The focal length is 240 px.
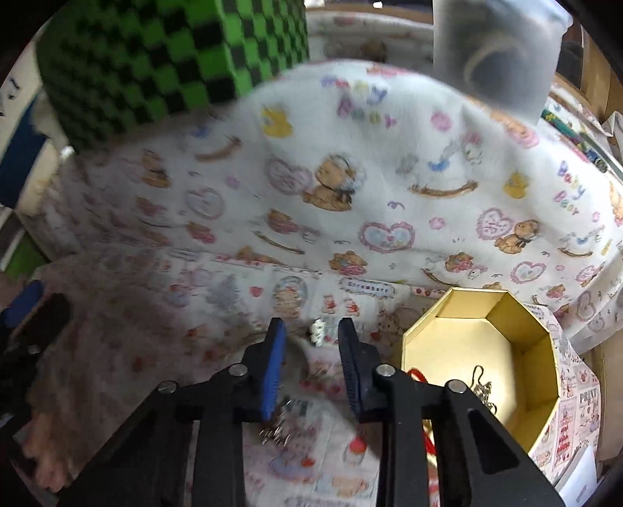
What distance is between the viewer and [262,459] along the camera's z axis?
0.362ft

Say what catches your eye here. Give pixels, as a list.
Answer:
- gold box (537, 331)
- checkerboard (164, 66)

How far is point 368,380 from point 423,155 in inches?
4.04

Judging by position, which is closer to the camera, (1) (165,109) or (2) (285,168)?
(1) (165,109)

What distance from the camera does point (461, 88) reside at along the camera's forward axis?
0.083 meters

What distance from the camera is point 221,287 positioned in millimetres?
190

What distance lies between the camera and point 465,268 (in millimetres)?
153

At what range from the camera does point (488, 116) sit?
72mm

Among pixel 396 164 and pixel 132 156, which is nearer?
pixel 396 164

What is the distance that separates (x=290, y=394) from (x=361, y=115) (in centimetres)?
16.3

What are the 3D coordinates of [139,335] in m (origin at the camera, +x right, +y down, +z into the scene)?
(-0.148, 0.063, 0.160)

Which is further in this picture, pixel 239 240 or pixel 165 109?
pixel 239 240

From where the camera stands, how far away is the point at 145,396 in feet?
0.427

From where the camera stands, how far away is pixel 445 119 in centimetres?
8.1

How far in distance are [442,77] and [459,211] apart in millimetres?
83

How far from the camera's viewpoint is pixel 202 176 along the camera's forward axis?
0.463 feet

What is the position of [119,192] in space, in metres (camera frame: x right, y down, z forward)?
(-0.185, -0.068, 0.168)

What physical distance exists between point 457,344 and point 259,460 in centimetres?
15.9
